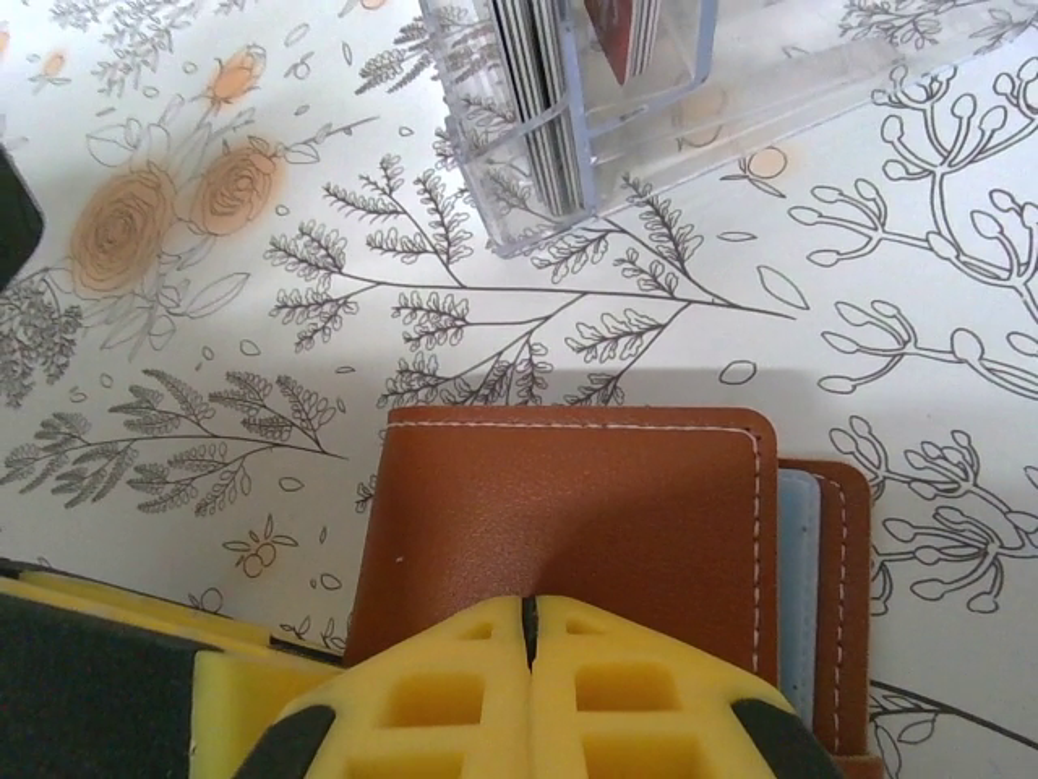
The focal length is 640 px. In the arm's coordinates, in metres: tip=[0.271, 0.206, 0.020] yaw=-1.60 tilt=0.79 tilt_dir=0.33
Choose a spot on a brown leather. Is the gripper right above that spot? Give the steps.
Brown leather: at (636, 512)
Going straight down, the gripper lands at: (567, 621)
Error right in the image ~ 0.017 m
Error up in the image ~ 0.016 m
Image right, in the arm's axes = (cos(yaw), sin(yaw)) = (cos(-1.60), sin(-1.60)) = (-0.029, -1.000)
Image up, in the arm's axes = (-sin(yaw), cos(yaw)) = (1.000, -0.029)
Move = error right * image right + error up * image up = 0.017 * (-0.029, -1.000) + 0.016 * (1.000, -0.029) = (0.016, -0.017) m
Goal = tip + move = (0.271, 0.206) + (0.016, -0.017) = (0.287, 0.189) m
Length of the move = sqrt(0.016**2 + (-0.017)**2) = 0.023 m
Lined up (within 0.02 m)? 0.023 >= 0.02, so no
